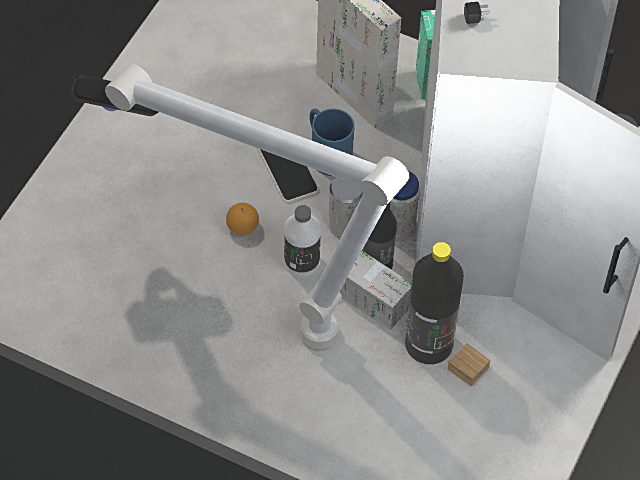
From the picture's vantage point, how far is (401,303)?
340.3 cm

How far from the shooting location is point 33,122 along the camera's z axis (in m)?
4.44

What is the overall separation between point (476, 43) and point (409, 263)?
641mm

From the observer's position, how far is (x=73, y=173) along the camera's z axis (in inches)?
142.59

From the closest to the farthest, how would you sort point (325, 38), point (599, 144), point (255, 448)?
point (599, 144) < point (255, 448) < point (325, 38)

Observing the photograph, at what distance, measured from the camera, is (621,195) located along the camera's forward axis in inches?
119.44

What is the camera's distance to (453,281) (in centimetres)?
320.3

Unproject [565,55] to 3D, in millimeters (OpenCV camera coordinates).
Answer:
(447, -336, 3407)

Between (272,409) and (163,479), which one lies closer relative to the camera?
(163,479)

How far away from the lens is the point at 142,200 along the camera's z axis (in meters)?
3.59

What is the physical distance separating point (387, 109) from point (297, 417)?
2.265 ft

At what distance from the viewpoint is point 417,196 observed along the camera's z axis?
11.318 ft

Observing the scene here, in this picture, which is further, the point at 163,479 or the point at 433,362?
the point at 433,362

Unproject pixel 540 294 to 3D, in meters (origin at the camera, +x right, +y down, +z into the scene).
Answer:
(0.400, 0.099, 3.399)

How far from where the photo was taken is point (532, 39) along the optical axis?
3003 mm

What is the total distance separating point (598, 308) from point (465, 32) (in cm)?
60.2

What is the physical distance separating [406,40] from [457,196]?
2.241ft
